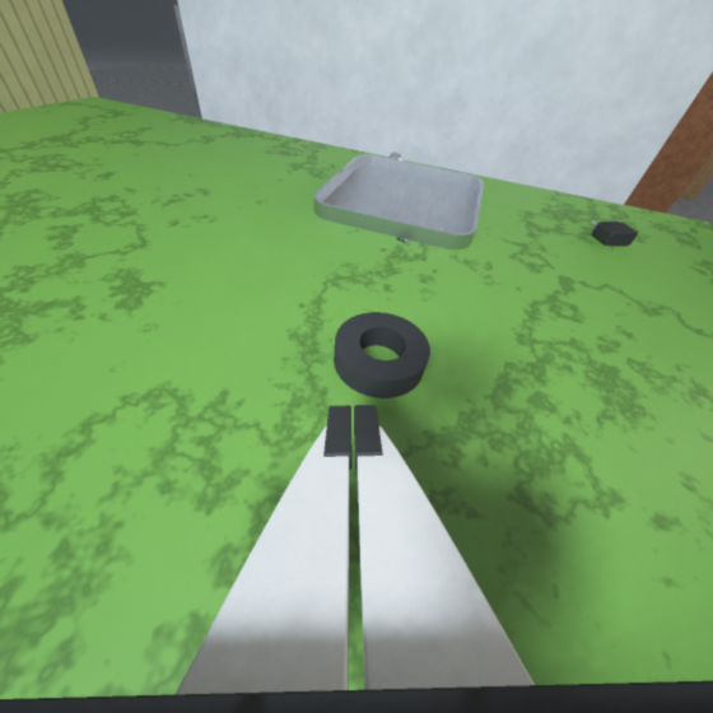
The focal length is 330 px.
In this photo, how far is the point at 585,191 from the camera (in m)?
0.791

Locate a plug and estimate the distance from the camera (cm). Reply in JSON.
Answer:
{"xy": [614, 233], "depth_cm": 39.1}

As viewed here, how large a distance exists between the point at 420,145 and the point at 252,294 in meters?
0.776

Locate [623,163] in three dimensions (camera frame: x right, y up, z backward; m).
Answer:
(0.594, 0.429, -0.735)

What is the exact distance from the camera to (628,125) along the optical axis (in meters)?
0.691

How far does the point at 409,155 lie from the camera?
85.8 cm

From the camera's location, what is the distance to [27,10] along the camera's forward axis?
1.769 feet

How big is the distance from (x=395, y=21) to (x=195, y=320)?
838mm

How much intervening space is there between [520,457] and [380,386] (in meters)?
0.093

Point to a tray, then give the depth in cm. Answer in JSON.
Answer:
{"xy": [404, 201], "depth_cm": 43.5}

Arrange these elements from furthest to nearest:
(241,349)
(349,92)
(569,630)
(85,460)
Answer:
(349,92)
(241,349)
(85,460)
(569,630)

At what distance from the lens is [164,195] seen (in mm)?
392

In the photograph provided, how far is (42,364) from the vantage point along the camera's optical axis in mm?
212

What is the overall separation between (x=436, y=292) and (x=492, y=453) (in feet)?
0.527

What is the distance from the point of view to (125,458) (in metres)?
0.176

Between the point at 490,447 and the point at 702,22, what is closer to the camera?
the point at 490,447

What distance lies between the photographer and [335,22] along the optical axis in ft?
2.387

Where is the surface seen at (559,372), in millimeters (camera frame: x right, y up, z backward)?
(153, -12, -249)
